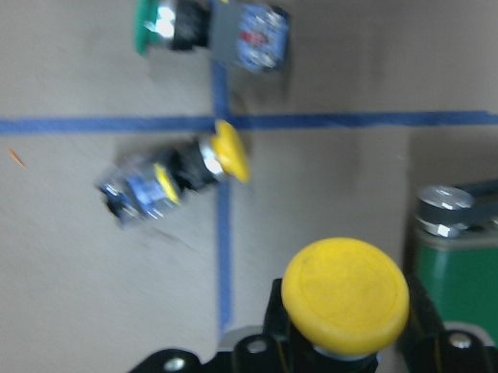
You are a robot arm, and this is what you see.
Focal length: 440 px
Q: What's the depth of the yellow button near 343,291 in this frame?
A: 12.9 cm
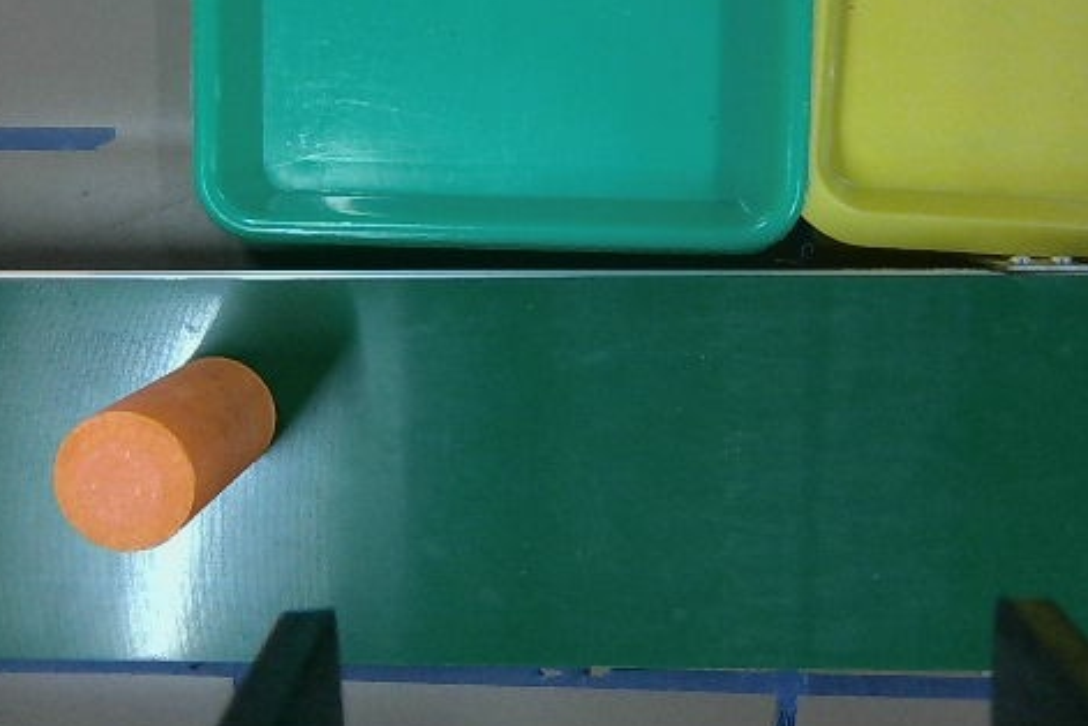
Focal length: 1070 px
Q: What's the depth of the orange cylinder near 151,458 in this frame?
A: 32.8 cm
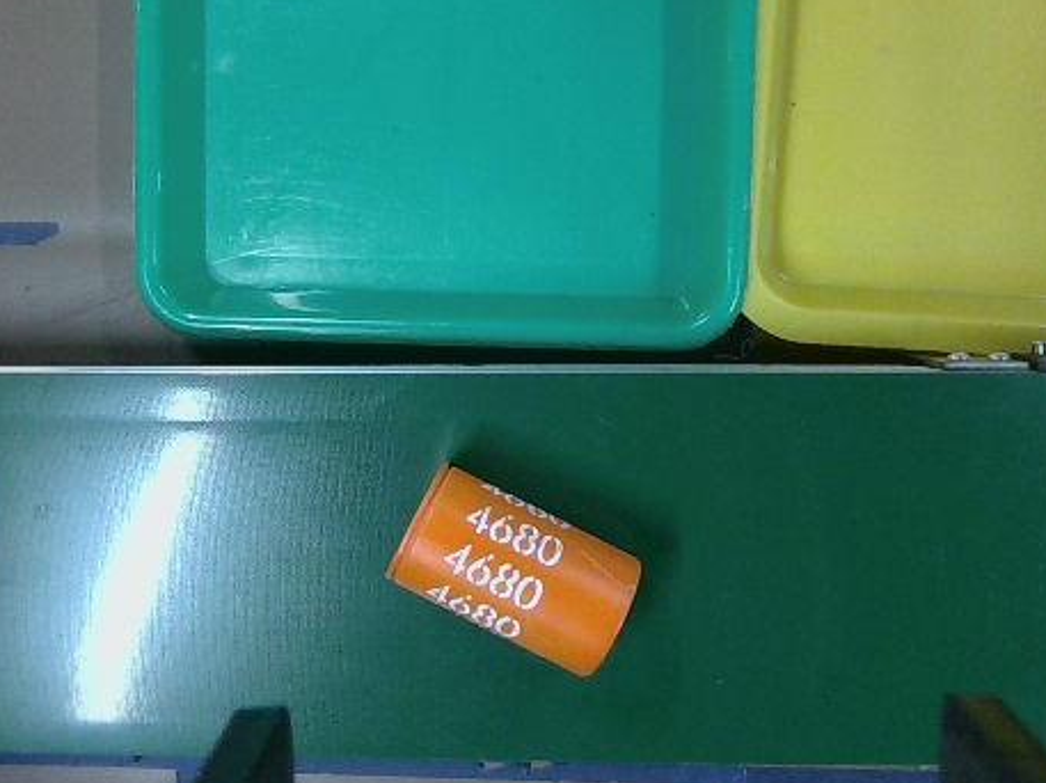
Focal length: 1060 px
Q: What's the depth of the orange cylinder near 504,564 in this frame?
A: 37.8 cm
